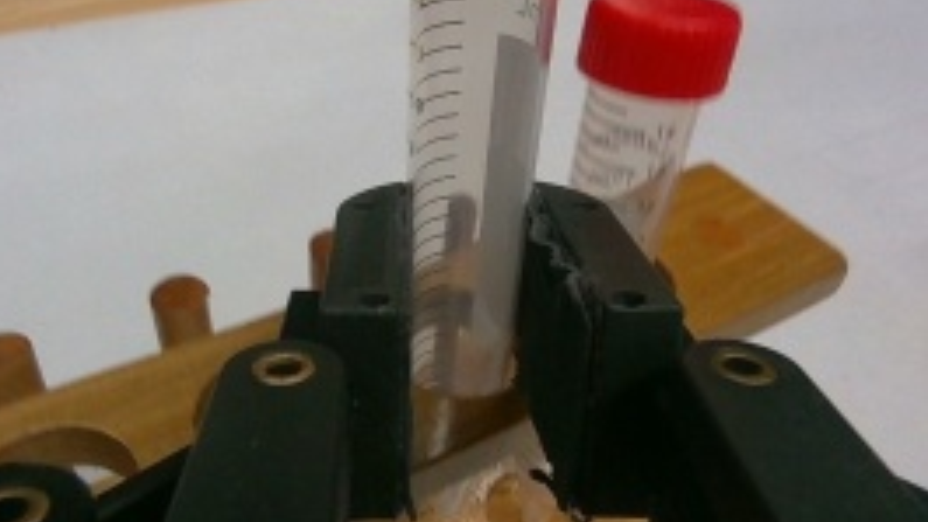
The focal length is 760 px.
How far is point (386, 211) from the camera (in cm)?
8.9
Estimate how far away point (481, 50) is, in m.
0.073
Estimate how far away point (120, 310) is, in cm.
22.8
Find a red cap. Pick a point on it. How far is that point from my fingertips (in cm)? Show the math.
Where the fingertips would meet: pixel (461, 276), depth ≈ 11.4 cm
Red cap: pixel (660, 29), depth ≈ 9.8 cm
Ahead = object depth - fingertip depth = 9.8 - 11.4 = -1.6 cm
Right of the fingertips ≈ 2.4 cm
Down from the fingertips ≈ -3.3 cm
Total distance = √(ahead² + right² + down²) = √((-1.6)² + 2.4² + (-3.3)²) = 4.4 cm
